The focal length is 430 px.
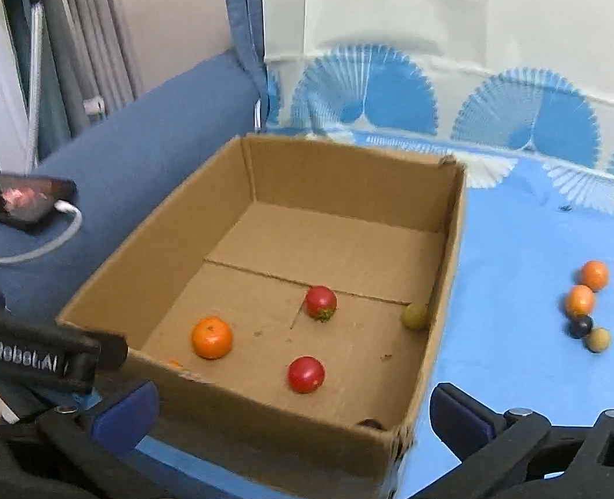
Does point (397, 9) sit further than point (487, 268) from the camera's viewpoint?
Yes

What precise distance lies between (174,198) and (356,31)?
45.8 cm

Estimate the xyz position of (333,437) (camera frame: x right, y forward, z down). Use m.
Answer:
(0.016, 0.233, 0.108)

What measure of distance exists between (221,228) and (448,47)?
0.476 metres

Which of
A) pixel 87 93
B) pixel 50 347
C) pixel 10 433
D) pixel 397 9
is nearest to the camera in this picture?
pixel 10 433

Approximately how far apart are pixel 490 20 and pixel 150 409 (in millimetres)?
733

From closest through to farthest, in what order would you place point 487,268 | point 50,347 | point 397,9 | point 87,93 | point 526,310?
1. point 50,347
2. point 526,310
3. point 487,268
4. point 397,9
5. point 87,93

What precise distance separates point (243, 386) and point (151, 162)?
0.311m

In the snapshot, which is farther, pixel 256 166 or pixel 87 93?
pixel 87 93

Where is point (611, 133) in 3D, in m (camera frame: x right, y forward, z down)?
(0.526, 0.599, -0.212)

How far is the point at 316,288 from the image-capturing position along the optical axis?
1.408ft

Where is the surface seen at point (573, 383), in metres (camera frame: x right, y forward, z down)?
(0.264, 0.356, 0.127)

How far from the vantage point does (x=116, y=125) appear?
56.4cm

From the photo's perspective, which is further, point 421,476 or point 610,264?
point 610,264

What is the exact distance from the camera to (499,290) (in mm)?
468

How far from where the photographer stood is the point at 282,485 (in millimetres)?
308

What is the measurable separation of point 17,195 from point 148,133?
20.7 cm

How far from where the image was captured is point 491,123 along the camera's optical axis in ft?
2.216

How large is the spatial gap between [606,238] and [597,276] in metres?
0.121

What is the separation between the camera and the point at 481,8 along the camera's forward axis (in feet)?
1.946

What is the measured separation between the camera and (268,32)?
0.724 meters

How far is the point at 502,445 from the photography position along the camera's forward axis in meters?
0.073

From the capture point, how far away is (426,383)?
9.62 inches
